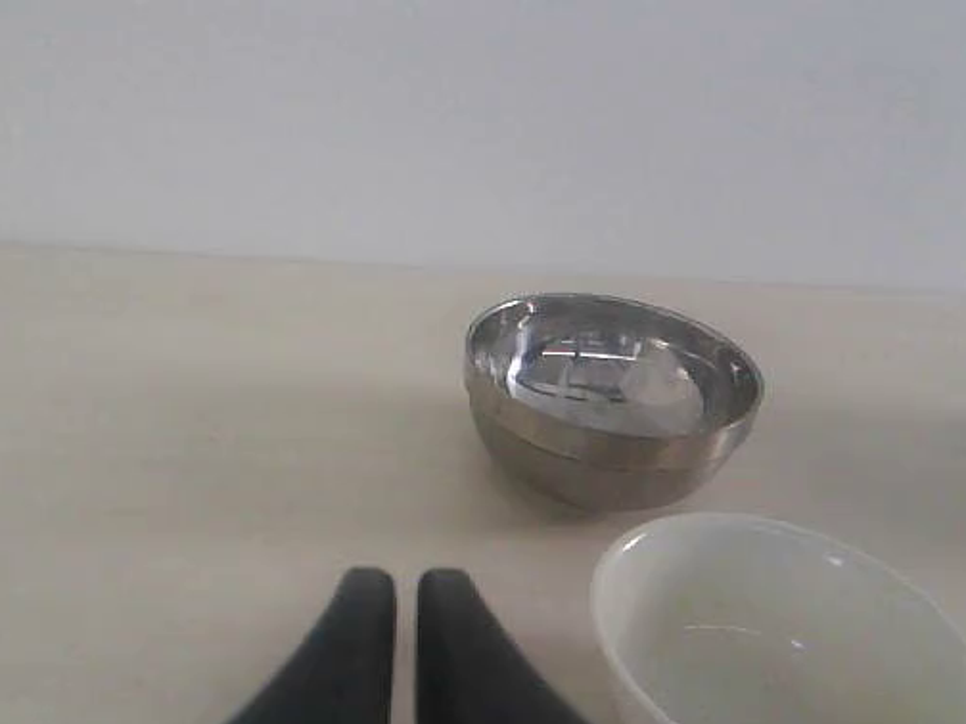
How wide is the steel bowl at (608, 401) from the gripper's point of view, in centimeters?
13.2
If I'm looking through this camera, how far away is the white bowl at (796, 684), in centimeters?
36.8
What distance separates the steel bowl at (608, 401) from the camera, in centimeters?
47.4
